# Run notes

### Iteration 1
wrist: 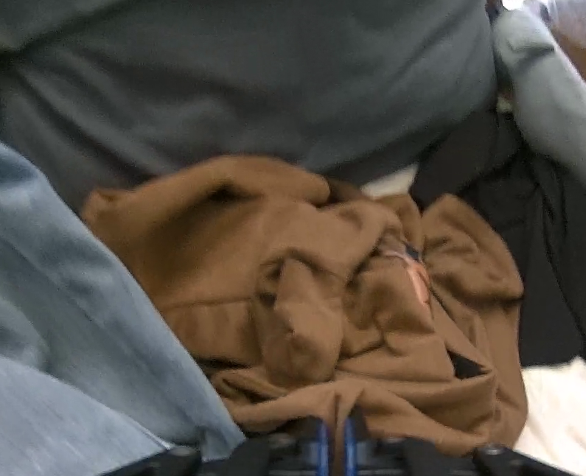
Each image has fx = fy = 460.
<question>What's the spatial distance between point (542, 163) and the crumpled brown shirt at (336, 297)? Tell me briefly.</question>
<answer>30.4 centimeters or so.</answer>
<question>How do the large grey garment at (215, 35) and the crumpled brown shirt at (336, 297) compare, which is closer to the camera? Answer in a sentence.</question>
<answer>The crumpled brown shirt is closer.</answer>
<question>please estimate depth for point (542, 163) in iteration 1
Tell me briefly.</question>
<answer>40.5 centimeters or so.</answer>

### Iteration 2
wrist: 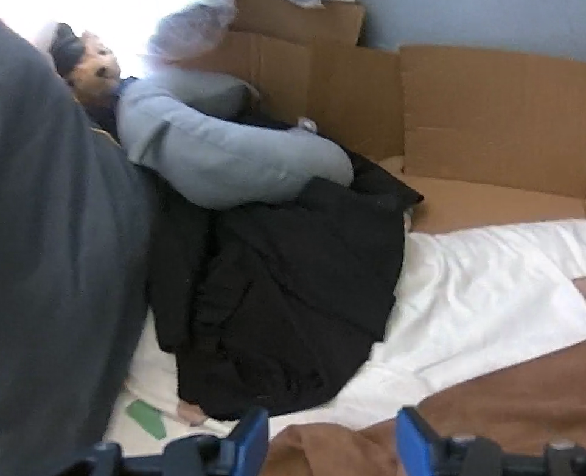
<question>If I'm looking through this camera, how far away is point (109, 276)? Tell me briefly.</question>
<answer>Depth: 42.0 centimeters.</answer>

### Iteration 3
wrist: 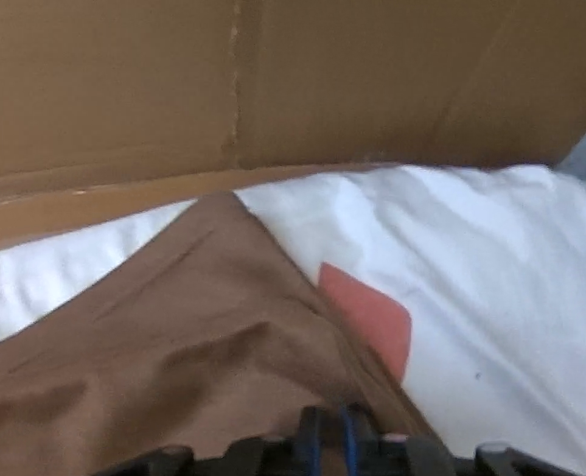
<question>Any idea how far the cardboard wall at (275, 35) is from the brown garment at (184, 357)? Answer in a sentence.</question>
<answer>I'd say 14.6 centimeters.</answer>
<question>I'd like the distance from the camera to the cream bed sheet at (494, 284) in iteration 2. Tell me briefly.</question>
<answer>Maybe 48.2 centimeters.</answer>
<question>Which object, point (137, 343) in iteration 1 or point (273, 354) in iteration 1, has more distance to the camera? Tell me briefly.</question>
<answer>Farther: point (273, 354) in iteration 1</answer>
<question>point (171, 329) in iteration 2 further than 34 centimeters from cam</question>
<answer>yes</answer>
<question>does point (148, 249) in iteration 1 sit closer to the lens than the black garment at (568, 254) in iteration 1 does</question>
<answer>yes</answer>
